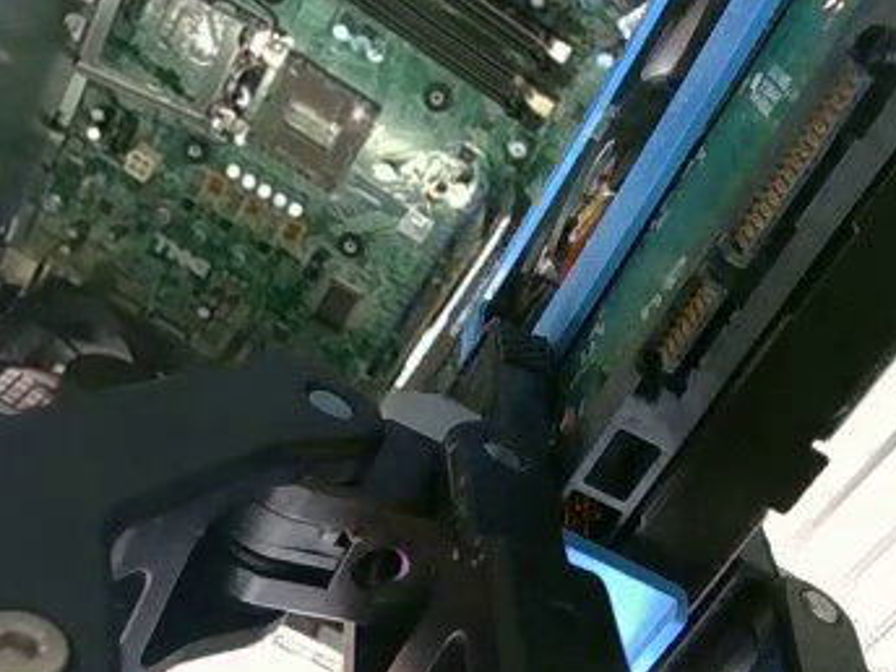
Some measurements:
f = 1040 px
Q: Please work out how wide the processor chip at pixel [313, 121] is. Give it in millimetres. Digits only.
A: 42
